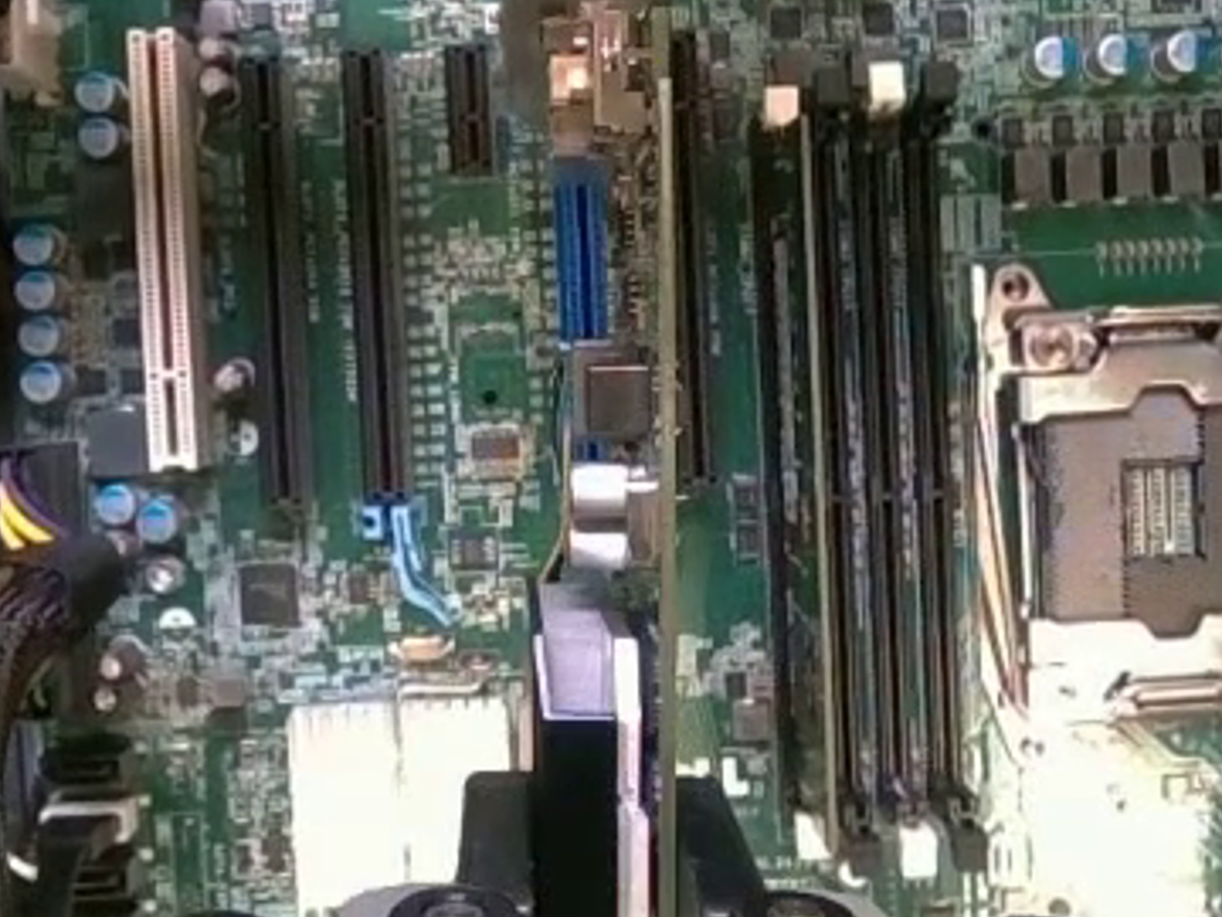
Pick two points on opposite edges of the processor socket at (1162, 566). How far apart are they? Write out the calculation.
True span ≈ 8.2 cm
Edges: (1150, 306), (1170, 713)
Apparent span = √((1170 - 1150)² + (713 - 306)²) = 407 px
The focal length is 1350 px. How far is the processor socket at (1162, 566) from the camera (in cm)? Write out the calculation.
Distance = focal length · true span / apparent span = 1350 · 8.2 / 407 = 27.2 cm
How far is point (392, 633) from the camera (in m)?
0.27
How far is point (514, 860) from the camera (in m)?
0.14
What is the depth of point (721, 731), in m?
0.27
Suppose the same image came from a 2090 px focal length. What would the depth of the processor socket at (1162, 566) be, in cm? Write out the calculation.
Distance = focal length · true span / apparent span = 2090 · 8.2 / 407 = 42.1 cm
